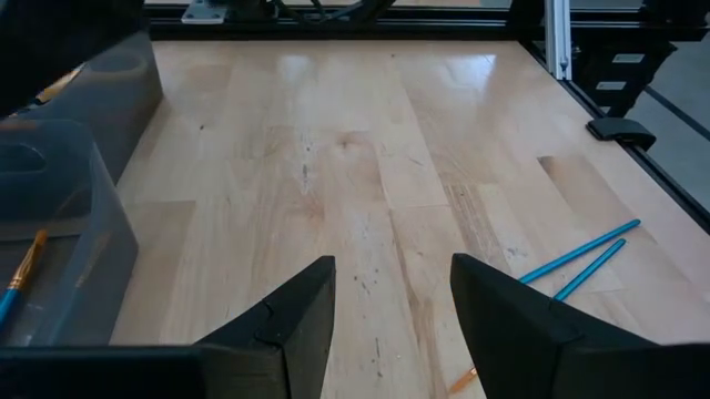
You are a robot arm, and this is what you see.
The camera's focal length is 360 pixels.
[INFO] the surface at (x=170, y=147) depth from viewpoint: 0.303 meters
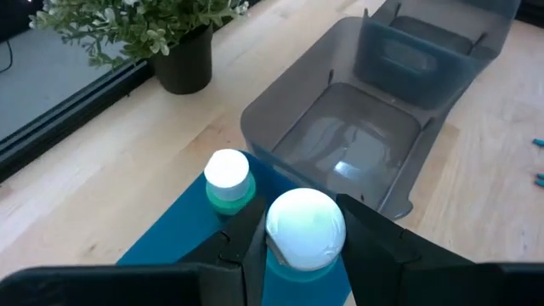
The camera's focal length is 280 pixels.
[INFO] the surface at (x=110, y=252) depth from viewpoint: 0.233 meters
